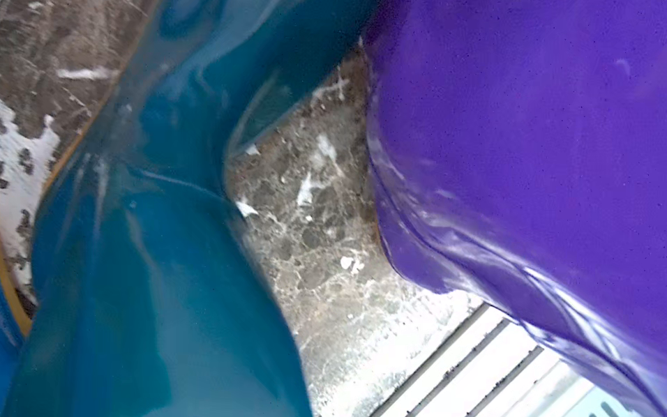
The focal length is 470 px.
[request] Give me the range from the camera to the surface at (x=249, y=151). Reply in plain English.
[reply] 307 millimetres or so.
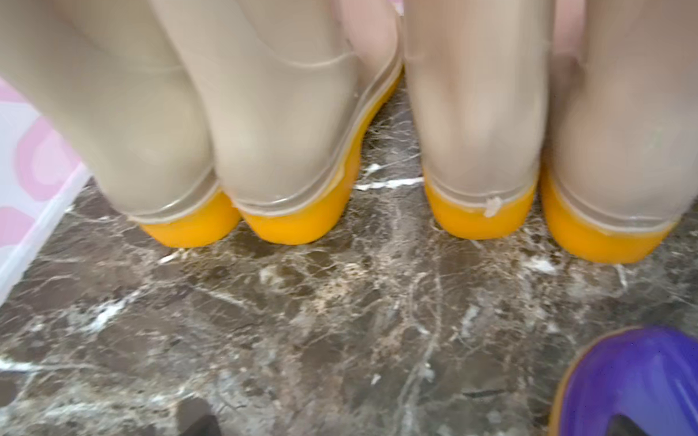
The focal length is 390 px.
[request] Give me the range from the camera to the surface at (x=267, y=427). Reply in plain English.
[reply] 172 millimetres or so.
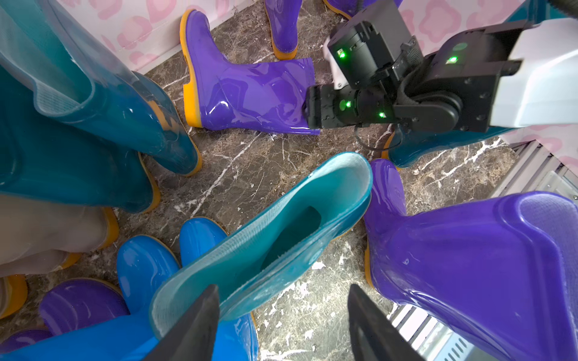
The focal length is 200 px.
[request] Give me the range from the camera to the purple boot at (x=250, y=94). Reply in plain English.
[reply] 411 millimetres or so.
